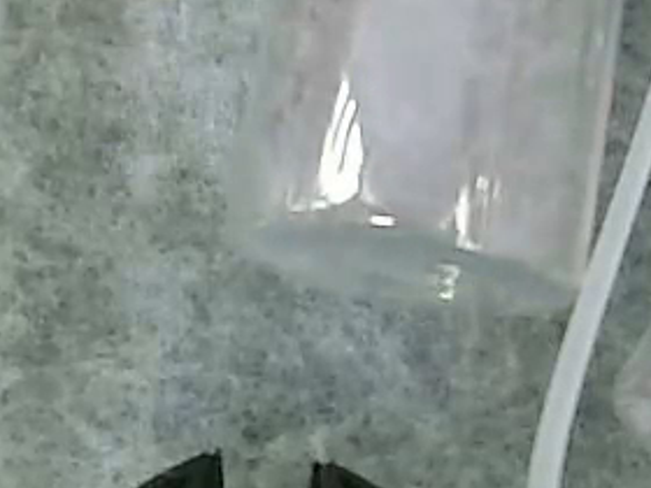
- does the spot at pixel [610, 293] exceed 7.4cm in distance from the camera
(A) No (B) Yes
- (B)
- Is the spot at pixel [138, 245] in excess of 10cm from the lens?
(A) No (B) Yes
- (B)
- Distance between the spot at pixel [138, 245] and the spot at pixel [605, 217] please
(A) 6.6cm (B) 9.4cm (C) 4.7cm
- (A)
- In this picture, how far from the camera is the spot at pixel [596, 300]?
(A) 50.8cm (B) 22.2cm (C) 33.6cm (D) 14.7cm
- (D)
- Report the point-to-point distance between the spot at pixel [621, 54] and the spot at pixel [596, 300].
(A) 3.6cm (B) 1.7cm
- (A)
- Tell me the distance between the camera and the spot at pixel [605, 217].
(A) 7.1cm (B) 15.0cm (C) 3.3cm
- (B)
